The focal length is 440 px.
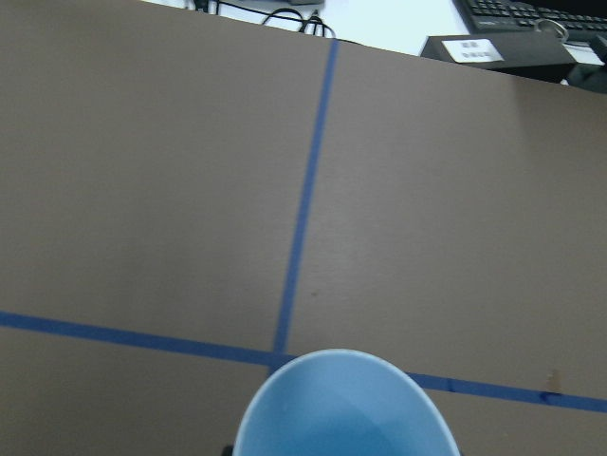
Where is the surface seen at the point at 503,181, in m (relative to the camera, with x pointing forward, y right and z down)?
(0.450, 0.205, -0.046)

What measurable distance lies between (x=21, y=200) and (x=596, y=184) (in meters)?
0.56

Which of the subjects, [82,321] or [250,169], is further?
[250,169]

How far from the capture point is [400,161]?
0.45 m

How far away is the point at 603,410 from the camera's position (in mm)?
337

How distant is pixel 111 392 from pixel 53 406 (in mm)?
36

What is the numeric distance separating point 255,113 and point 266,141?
3.8 cm

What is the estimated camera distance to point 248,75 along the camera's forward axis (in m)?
0.48

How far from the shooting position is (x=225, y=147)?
0.42 m

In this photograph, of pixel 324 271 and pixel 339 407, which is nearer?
pixel 339 407

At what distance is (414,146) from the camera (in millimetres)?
459

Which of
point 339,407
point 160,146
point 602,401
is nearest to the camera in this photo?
point 339,407

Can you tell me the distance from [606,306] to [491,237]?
113 millimetres

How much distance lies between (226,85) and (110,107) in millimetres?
119

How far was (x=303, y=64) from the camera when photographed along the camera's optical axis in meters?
0.51

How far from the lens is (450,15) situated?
0.77m

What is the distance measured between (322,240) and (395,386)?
0.22 metres

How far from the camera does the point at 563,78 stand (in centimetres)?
65.2

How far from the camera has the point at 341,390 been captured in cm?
17.2

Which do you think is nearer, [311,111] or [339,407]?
[339,407]

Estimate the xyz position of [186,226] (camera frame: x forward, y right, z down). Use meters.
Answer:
(0.371, -0.099, 0.000)

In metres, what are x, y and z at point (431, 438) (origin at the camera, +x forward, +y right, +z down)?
(0.157, 0.046, 0.076)

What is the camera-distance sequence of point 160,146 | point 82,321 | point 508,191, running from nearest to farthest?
1. point 82,321
2. point 160,146
3. point 508,191
